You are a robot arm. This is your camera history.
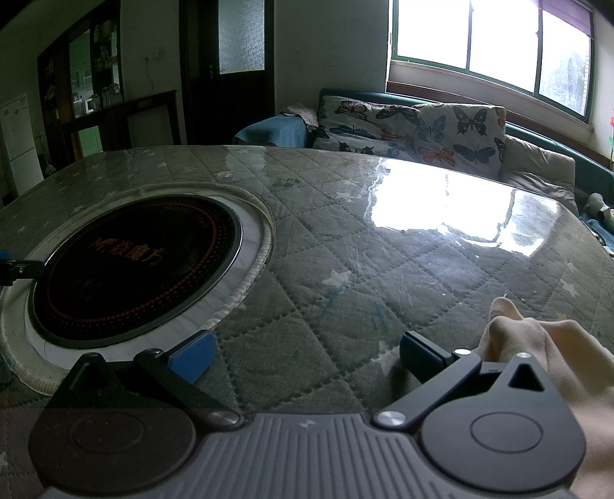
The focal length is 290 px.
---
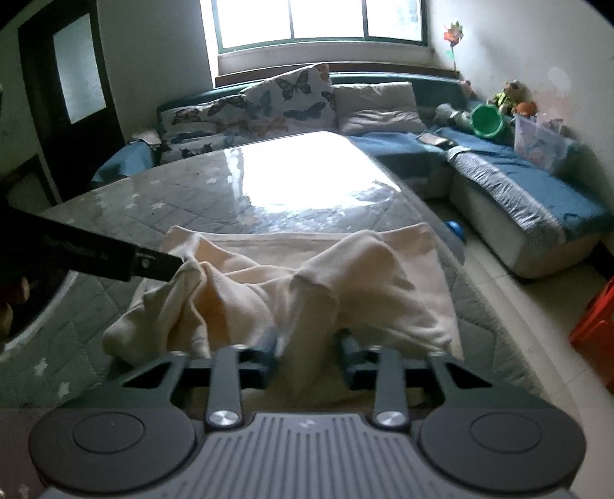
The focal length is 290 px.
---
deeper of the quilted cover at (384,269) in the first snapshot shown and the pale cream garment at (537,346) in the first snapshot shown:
quilted cover
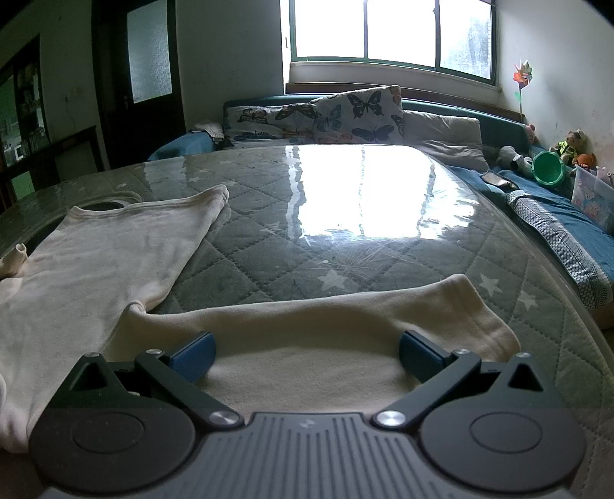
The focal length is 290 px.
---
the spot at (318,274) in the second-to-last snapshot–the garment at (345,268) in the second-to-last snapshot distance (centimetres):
3.0
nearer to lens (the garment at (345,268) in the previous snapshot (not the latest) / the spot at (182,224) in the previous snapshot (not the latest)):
garment at (345,268) in the previous snapshot (not the latest)
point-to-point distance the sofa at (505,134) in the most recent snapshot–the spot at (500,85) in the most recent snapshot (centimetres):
94.4
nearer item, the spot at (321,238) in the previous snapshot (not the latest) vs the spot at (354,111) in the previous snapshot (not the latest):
spot at (321,238) in the previous snapshot (not the latest)
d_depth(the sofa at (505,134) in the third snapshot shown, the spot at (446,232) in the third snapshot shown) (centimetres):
134.0
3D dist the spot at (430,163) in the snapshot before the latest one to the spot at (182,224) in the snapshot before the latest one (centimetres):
141.4
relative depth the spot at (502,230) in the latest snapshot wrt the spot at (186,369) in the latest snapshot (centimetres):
16.2
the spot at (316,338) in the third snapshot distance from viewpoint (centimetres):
15.6
